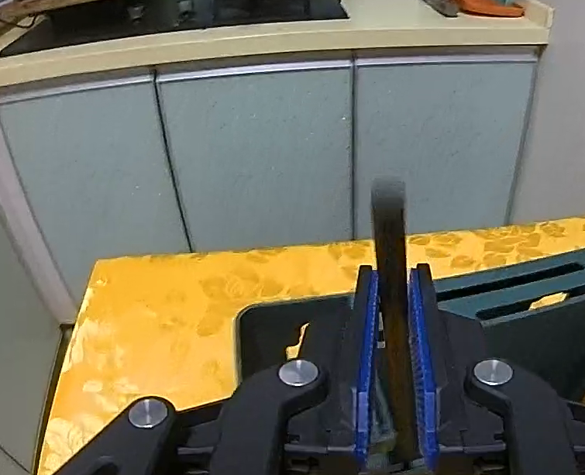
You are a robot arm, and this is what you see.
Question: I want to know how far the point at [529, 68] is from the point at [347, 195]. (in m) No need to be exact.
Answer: 0.46 m

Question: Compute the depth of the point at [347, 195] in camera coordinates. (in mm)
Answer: 991 mm

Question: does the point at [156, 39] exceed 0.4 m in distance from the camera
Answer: yes

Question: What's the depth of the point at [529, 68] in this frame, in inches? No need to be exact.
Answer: 32 in

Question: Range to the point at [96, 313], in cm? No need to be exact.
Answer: 44 cm

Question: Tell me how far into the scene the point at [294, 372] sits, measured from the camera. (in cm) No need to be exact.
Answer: 8 cm

